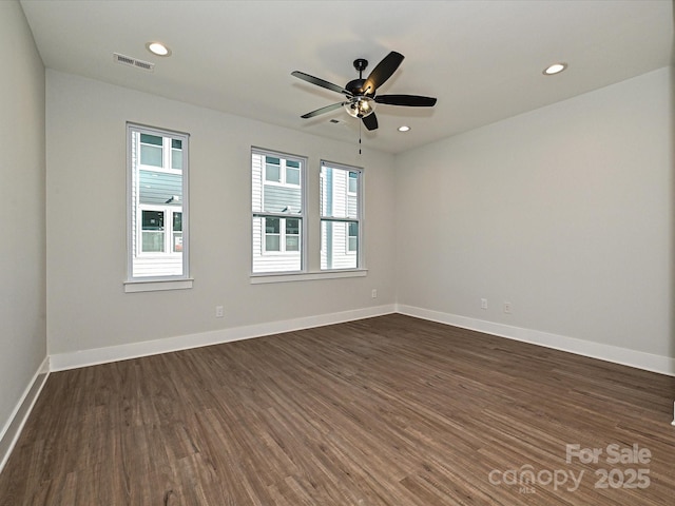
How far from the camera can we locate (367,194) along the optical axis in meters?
5.55

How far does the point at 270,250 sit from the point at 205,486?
3.22 metres

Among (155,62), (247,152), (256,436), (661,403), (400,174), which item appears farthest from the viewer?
(400,174)

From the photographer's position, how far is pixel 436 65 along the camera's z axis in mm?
3037

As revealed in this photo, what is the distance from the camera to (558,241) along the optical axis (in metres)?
3.81

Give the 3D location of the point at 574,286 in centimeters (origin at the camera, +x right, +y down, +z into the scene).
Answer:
(268, 38, 370)

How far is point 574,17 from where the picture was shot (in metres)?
2.38

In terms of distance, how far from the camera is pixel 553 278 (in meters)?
3.87

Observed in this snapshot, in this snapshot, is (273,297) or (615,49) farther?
(273,297)

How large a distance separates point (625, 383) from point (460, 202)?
2.85m

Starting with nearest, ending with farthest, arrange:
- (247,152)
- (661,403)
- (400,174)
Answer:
1. (661,403)
2. (247,152)
3. (400,174)

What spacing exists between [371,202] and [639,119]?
11.2 feet

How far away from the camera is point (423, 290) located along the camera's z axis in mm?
5441

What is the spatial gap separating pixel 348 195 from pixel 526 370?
11.5 feet

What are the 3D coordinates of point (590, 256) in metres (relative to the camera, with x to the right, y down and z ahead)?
(2.76, 0.04, 3.57)

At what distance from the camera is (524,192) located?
4133 mm

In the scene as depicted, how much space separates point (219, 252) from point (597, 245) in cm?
431

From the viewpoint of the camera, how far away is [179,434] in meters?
2.08

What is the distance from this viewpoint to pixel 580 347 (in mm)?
3645

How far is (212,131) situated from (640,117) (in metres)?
4.61

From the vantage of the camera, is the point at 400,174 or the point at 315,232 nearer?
the point at 315,232

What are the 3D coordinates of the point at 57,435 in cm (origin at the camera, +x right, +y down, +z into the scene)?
(-177, 115, 206)

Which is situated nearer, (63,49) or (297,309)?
(63,49)
